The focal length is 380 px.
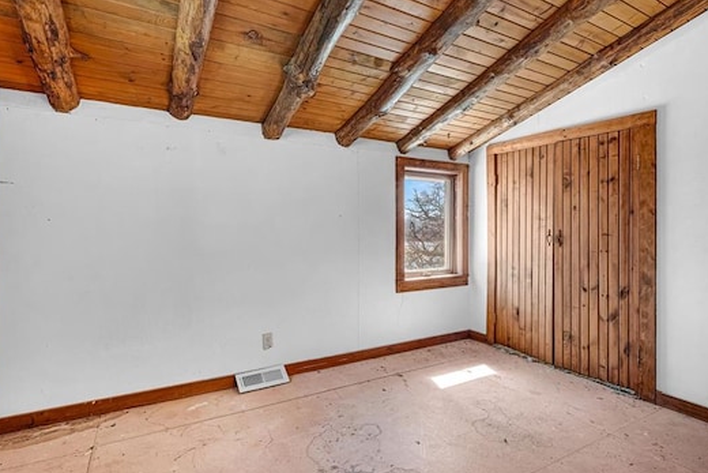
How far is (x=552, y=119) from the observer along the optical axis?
3.31m

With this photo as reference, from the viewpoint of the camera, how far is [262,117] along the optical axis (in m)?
2.96

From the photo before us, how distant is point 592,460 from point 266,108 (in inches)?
119

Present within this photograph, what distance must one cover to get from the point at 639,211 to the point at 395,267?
201 centimetres

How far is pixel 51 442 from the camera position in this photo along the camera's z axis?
7.34 ft

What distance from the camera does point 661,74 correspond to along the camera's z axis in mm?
2617

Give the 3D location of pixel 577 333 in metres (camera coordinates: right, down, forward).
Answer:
(1.89, 0.81, 3.20)

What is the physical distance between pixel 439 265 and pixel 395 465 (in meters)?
2.49

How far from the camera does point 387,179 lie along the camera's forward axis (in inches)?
144

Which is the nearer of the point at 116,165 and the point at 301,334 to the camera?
the point at 116,165

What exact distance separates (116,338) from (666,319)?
3789 mm

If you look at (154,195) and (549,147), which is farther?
(549,147)

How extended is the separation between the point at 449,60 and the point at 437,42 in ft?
1.30

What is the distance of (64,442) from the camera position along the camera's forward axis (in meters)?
2.24

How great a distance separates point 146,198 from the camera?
8.71ft

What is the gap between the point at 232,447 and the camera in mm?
2193

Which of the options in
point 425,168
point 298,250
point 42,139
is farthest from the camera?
point 425,168

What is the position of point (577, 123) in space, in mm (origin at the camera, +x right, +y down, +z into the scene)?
(1874, -949, 3120)

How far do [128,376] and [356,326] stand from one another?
5.93 feet

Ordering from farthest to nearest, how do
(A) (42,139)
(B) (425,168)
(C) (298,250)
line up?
(B) (425,168) → (C) (298,250) → (A) (42,139)

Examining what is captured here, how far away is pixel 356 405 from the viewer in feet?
8.83

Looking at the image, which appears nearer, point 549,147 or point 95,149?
point 95,149

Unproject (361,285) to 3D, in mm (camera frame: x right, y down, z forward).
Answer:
(71, 454, 3556)
